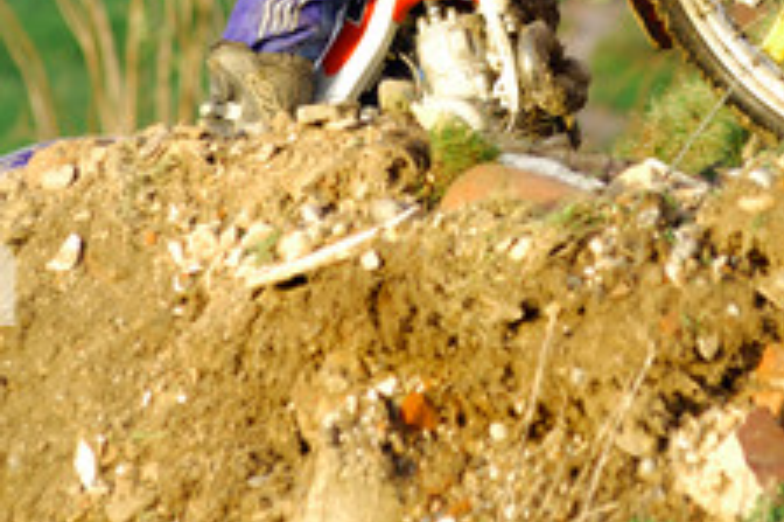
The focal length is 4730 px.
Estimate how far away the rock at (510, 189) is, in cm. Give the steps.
Edges: (440, 200), (600, 191)
Actual size ~ 32.7 cm
Size in pixels = sqrt((600 - 440)**2 + (200 - 191)**2) = 160 px
Distance from the camera = focal length * actual size / size in pixels = 4730 * 32.7 / 160 = 966.7 cm
